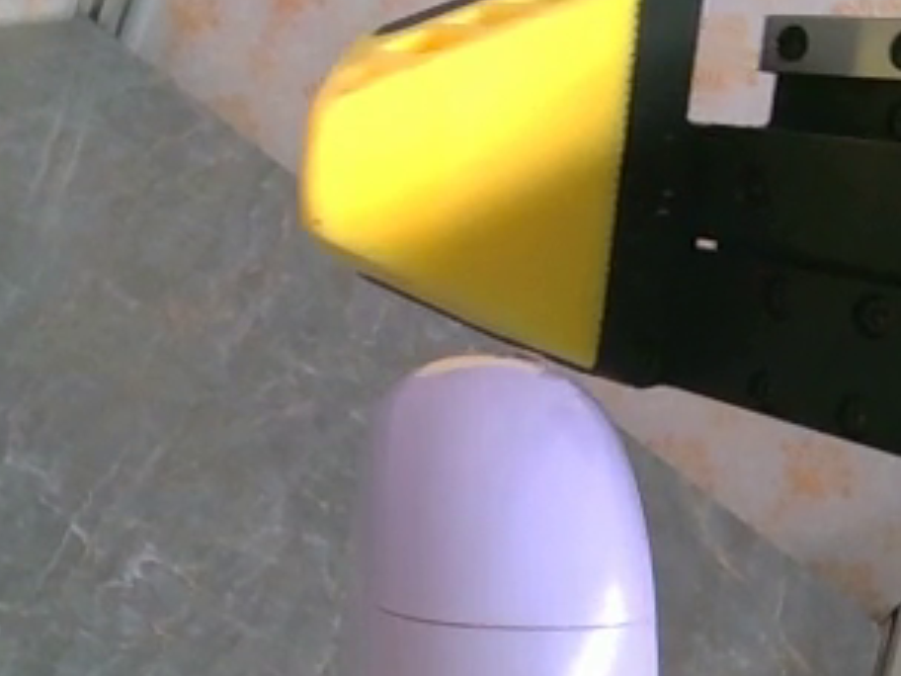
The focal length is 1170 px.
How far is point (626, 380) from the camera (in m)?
0.19
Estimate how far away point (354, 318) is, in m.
0.72
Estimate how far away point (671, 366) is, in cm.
19.3
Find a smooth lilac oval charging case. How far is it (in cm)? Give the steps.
Position in the image: (502, 641)
Edge pixels: (348, 673), (656, 673)
Apparent size = 656 - 348 = 308 px
Actual size ≈ 2.1 cm
Distance from the camera = focal length * actual size / apparent size = 1170 * 2.1 / 308 = 8.0 cm
